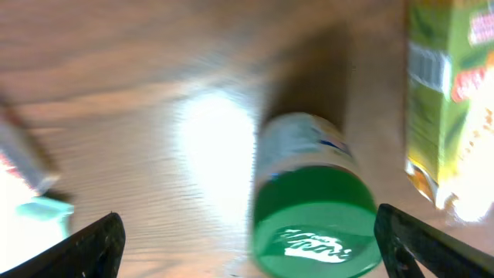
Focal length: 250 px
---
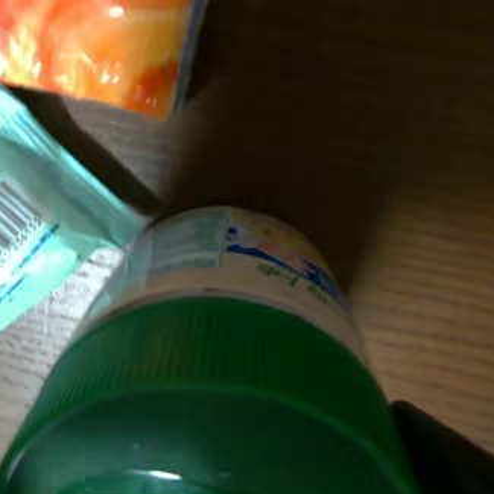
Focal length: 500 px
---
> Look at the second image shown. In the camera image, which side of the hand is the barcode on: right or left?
left
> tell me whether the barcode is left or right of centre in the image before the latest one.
right
